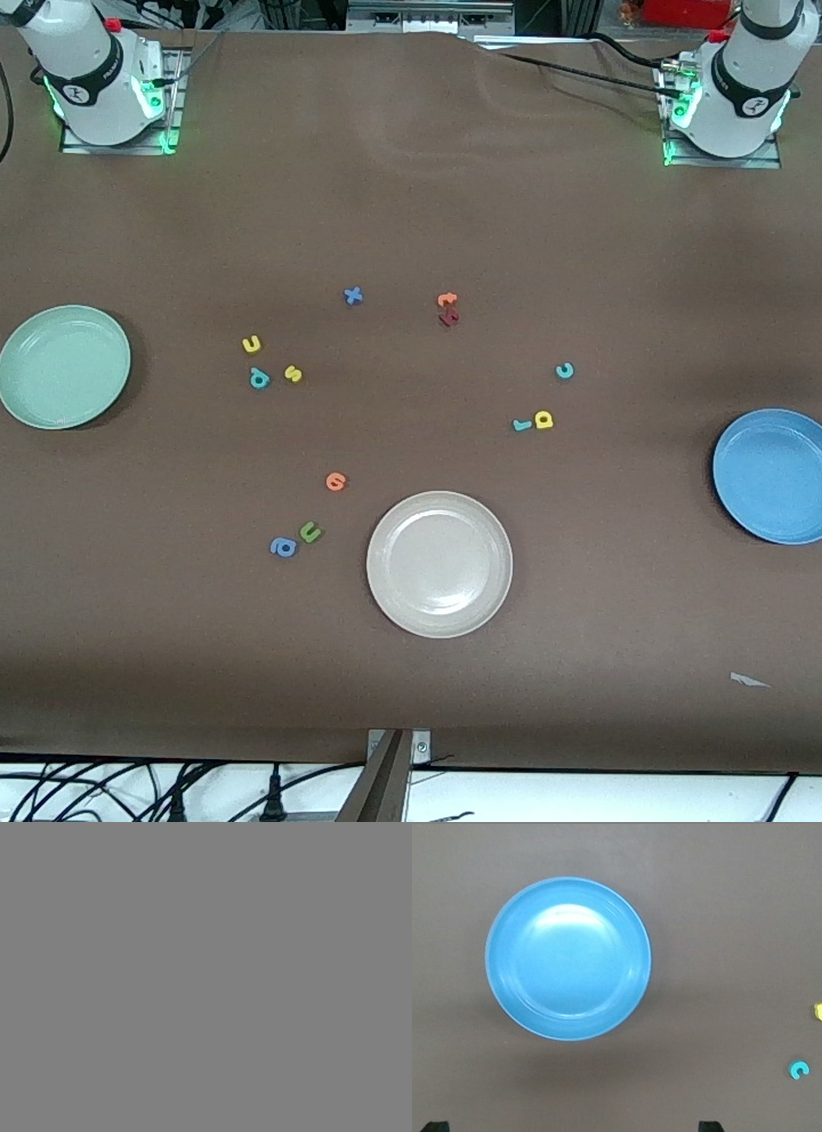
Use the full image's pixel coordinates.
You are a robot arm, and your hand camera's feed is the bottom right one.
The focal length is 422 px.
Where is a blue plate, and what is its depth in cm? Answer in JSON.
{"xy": [568, 956], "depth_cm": 52.3}
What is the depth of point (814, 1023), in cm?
55.4
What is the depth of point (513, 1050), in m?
0.540
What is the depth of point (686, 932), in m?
0.531
